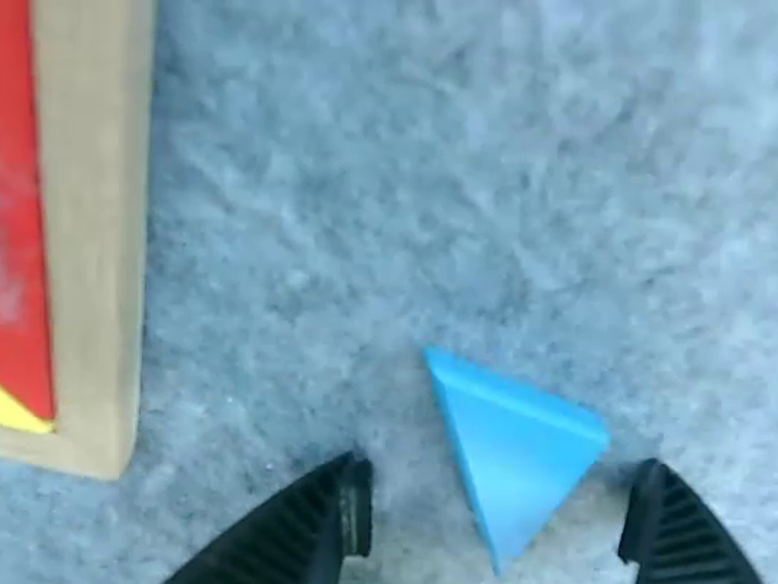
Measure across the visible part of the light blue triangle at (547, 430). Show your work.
True size ≈ 2.5 cm
Edges: (458, 461), (598, 414)
Size in the image = sqrt((598 - 458)^2 + (461 - 414)^2) = 148 px
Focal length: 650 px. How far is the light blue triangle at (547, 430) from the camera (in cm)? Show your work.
Distance = focal length * true size / size in the image = 650 * 2.5 / 148 = 11.0 cm
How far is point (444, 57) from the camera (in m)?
0.078
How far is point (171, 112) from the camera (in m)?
0.084
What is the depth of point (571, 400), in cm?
10.8
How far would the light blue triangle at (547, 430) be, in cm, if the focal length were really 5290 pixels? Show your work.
Distance = focal length * true size / size in the image = 5290 * 2.5 / 148 = 89.4 cm
